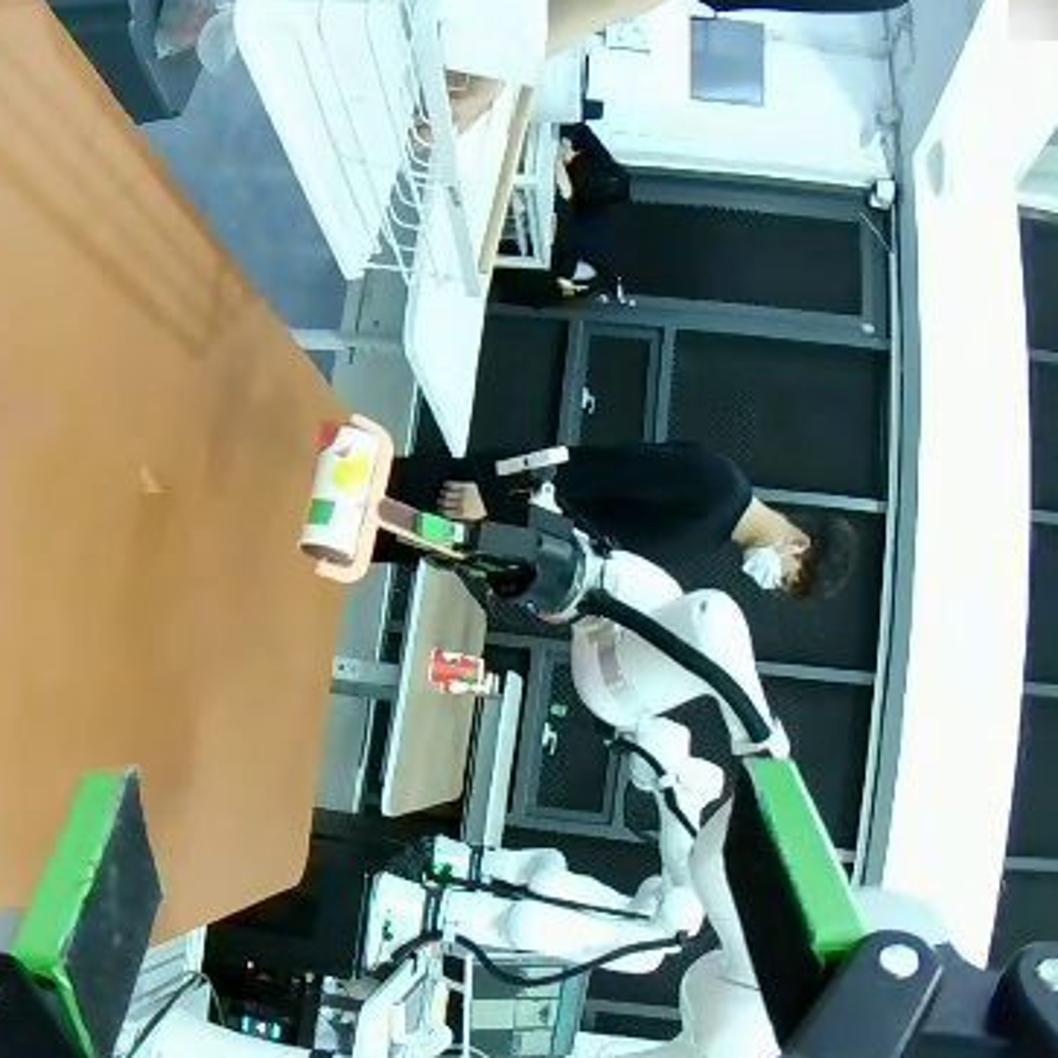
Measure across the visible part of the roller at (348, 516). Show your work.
Actual size ≈ 13.1 cm
Edge pixels: (336, 580), (367, 420)
Size in pixels = √((367 − 336)² + (580 − 420)²) = 163 px
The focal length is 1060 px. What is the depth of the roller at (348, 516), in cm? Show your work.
Distance = focal length × actual size ÷ size in pixels = 1060 × 13.1 ÷ 163 = 85.2 cm
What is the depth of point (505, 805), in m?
3.013
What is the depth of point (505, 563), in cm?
94.5
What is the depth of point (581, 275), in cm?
364.8
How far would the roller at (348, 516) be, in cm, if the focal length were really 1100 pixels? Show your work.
Distance = focal length × actual size ÷ size in pixels = 1100 × 13.1 ÷ 163 = 88.4 cm
